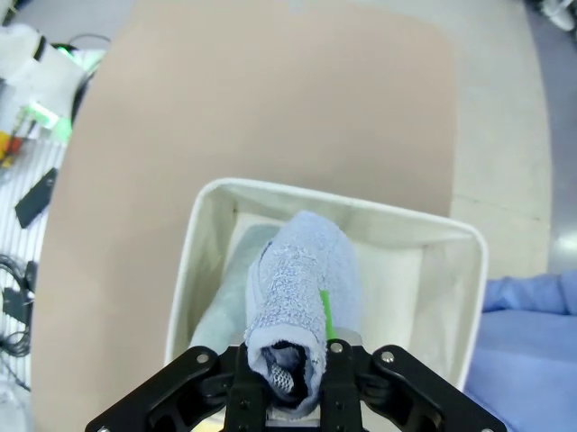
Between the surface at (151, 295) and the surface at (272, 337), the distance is 367 millimetres.
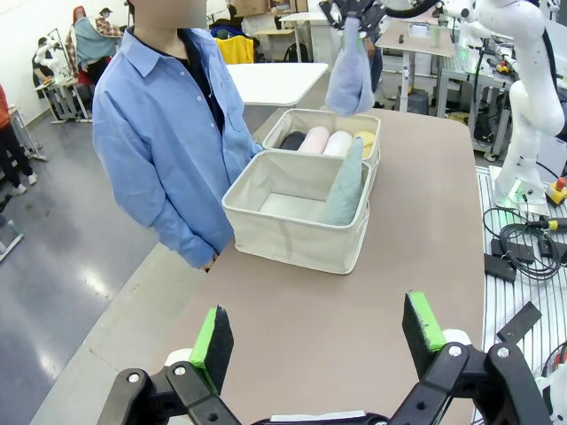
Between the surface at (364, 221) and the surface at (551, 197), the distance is 834 millimetres.
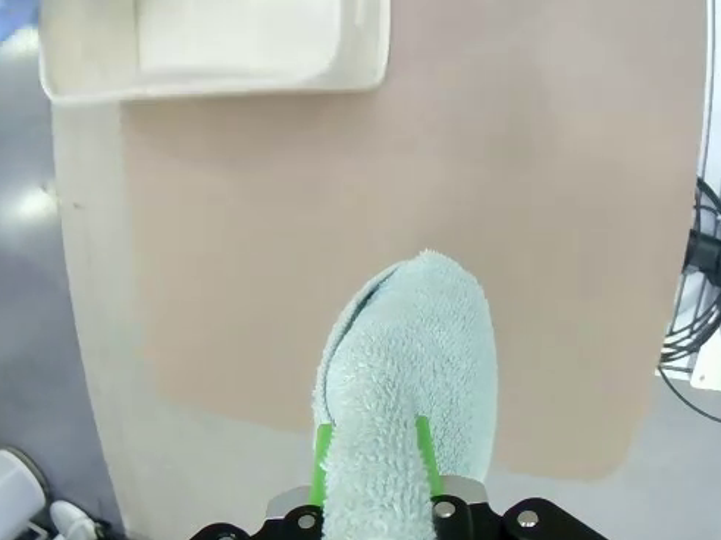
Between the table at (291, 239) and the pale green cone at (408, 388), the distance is 402 millimetres.
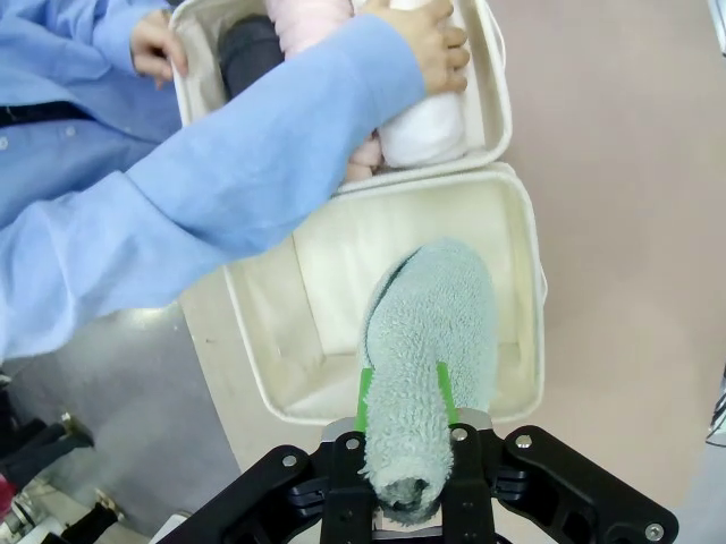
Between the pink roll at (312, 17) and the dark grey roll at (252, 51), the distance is 82 millimetres.
